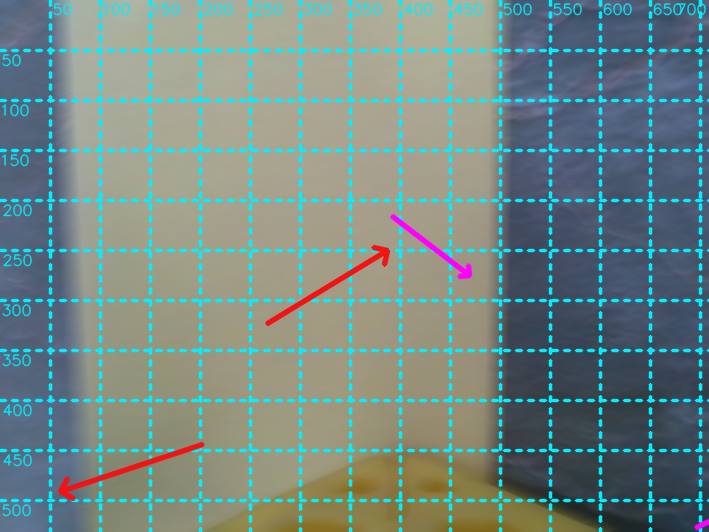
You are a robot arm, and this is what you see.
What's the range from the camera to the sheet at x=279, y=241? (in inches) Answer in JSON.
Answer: {"value_in": 3.3}
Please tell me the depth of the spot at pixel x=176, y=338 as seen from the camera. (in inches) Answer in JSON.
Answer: {"value_in": 4.3}
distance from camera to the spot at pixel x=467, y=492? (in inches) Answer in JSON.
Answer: {"value_in": 2.6}
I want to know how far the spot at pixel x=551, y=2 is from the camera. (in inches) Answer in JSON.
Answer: {"value_in": 2.1}
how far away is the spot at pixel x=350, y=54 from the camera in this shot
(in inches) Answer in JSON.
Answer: {"value_in": 2.8}
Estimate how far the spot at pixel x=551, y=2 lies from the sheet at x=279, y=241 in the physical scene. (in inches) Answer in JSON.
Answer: {"value_in": 1.9}
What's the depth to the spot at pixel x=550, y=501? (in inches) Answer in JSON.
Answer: {"value_in": 2.3}
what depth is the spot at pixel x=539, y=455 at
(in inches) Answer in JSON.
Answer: {"value_in": 2.3}
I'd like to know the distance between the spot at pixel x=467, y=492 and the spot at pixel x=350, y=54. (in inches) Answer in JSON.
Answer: {"value_in": 2.1}
